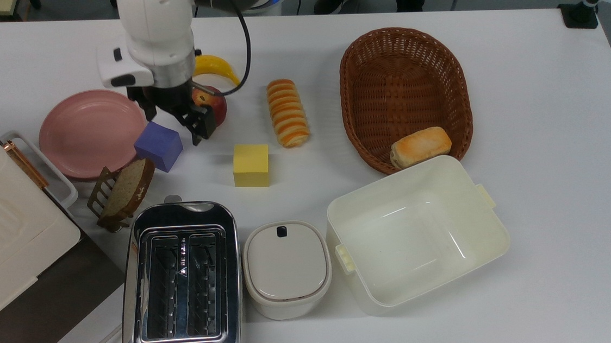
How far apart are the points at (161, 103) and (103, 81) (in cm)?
9.4
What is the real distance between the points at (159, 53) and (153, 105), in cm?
17.2
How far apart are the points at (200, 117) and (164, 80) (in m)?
0.096
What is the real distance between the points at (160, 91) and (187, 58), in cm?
7.3
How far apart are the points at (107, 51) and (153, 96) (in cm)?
8.5
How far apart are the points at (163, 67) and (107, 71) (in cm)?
7.7
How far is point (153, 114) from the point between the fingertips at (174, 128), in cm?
4.4
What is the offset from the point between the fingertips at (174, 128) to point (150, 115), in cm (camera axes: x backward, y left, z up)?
0.9, 3.9, 2.2
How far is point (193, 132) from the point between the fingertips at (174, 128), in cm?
7.0
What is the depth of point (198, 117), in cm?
73.5
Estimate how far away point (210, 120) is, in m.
0.762
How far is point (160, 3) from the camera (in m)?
0.535
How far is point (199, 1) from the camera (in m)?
0.633
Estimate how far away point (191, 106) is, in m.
0.742
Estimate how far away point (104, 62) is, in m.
0.638
